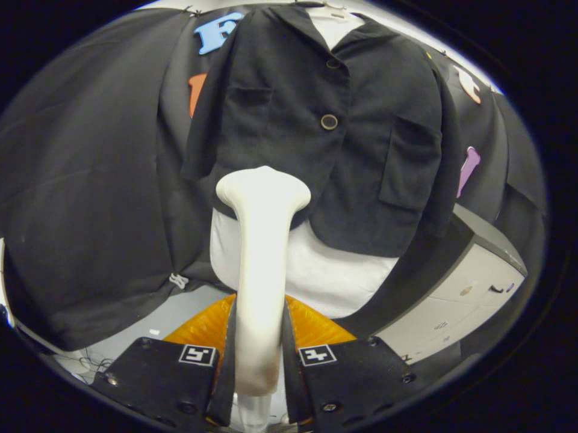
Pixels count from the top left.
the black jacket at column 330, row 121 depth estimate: 17.0cm
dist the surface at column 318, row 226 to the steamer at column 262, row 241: 8.1cm
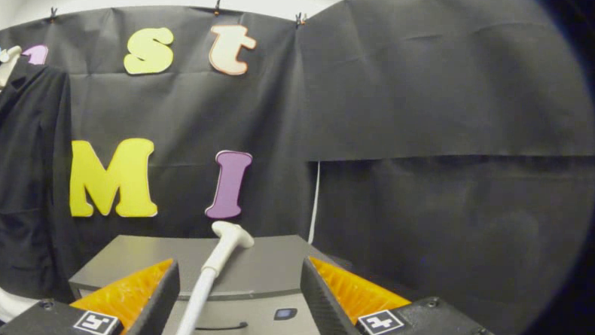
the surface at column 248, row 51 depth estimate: 90.2cm
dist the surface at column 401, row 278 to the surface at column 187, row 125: 93.9cm
